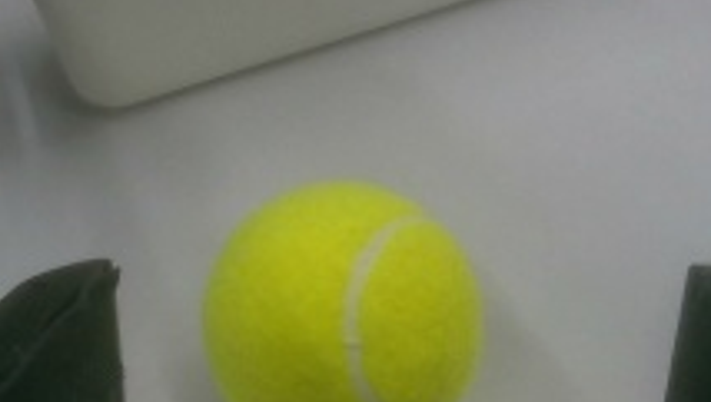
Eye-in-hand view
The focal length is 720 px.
**What distance is the point at column 377, row 210 from the camera at (mm)? Roughly is fine. Leave out the unit.**
156

**Which is nearer to the camera, would you say: the white worktop near column 692, row 101 or the ball near column 347, row 317?**
ball

**Please determine whether the point at column 400, row 340 is closer to the camera than the point at column 619, row 383.**
Yes

